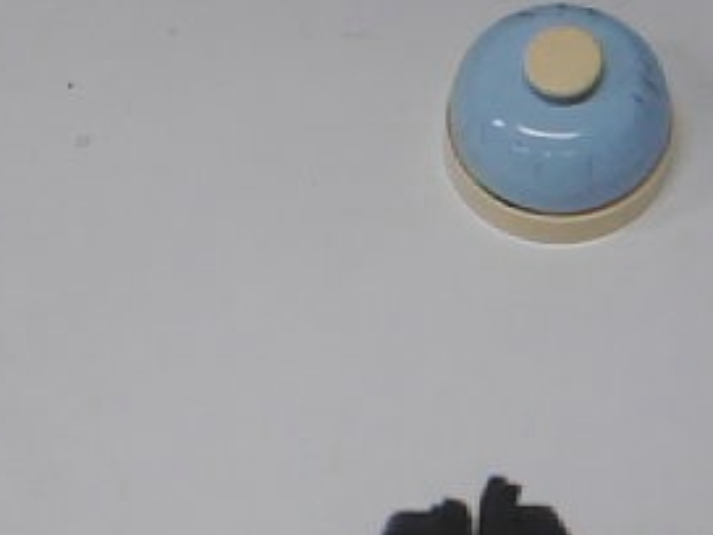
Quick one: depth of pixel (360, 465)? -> About 32.7 centimeters from the camera.
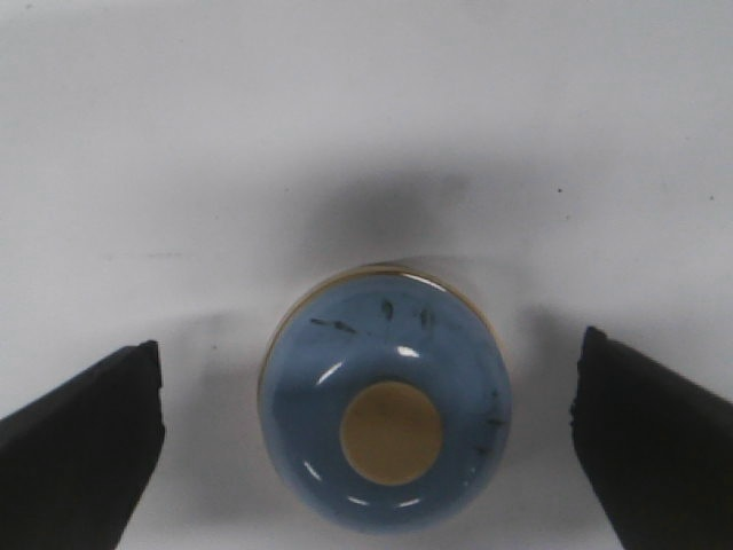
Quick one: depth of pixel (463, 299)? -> About 15.8 centimeters from the camera.
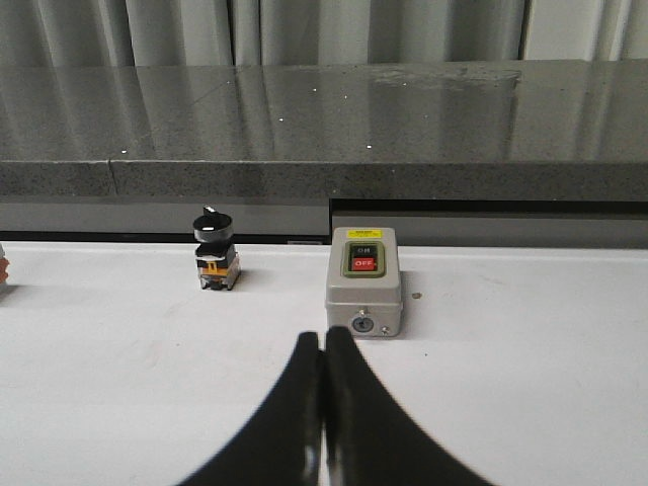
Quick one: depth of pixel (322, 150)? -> About 52.2 centimeters from the camera.
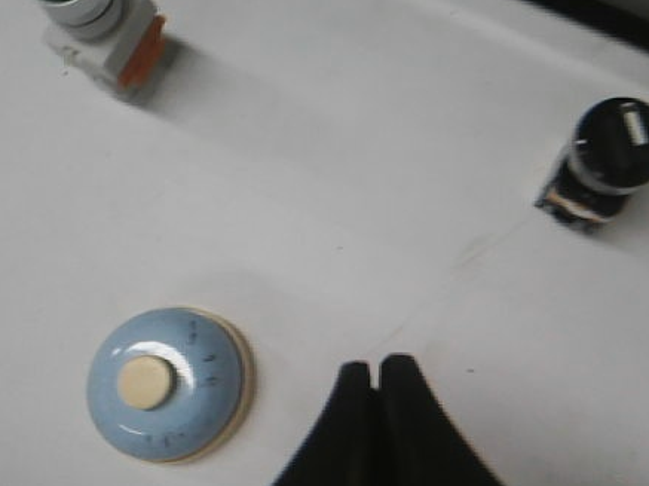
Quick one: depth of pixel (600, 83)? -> About 32.8 centimeters from the camera.
